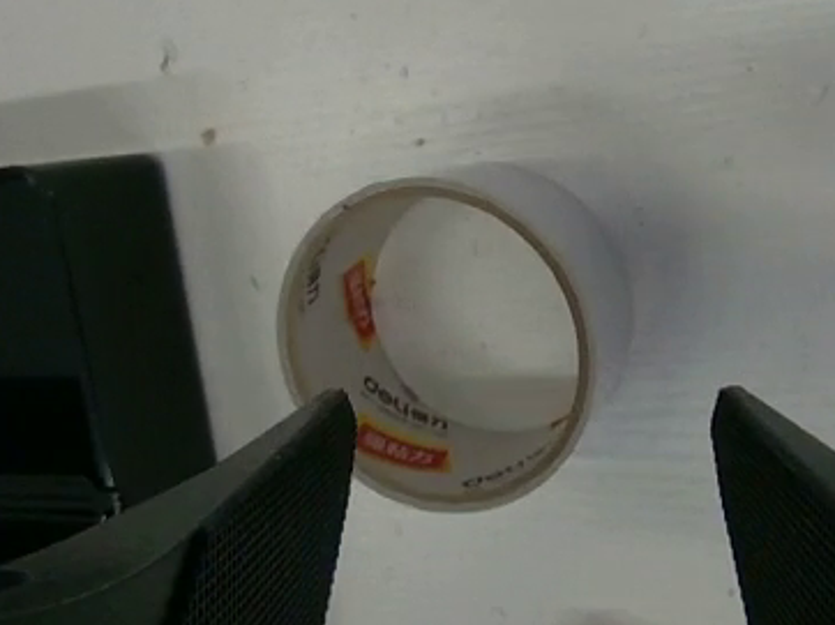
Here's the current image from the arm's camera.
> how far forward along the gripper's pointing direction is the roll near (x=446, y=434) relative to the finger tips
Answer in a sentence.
Projected onto the approach axis, the distance from the fingertips to the roll near (x=446, y=434) comes to 2.0 in.
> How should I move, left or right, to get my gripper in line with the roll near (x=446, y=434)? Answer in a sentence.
In this image, the roll near (x=446, y=434) sits on the gripper's left.
